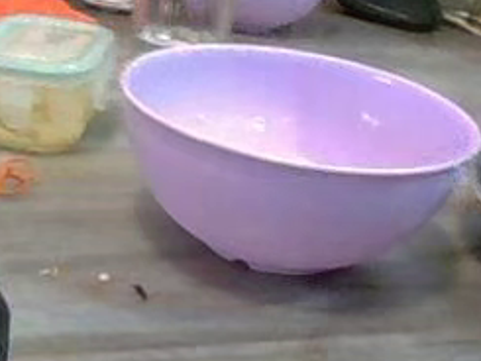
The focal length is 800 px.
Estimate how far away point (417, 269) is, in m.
0.342
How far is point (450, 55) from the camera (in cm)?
69.1
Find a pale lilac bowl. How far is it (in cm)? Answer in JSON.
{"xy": [277, 163], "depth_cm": 26.1}
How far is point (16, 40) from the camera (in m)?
0.398
